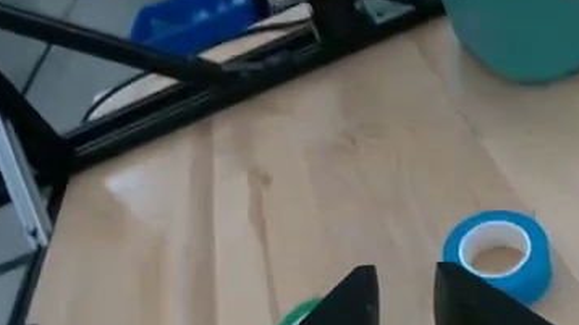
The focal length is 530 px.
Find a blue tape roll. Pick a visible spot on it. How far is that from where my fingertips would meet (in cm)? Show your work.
Where the fingertips would meet: pixel (405, 284), depth ≈ 10.9 cm
Blue tape roll: pixel (497, 228), depth ≈ 33.2 cm
Forward = object depth - fingertip depth = 33.2 - 10.9 = 22.3 cm
Right of the fingertips ≈ 8.0 cm
Down from the fingertips ≈ 0.3 cm
Distance = √(forward² + right² + down²) = √(22.3² + 8.0² + 0.3²) = 23.7 cm
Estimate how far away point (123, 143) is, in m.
0.59
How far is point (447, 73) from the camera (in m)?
0.50
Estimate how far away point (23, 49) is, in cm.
364.2
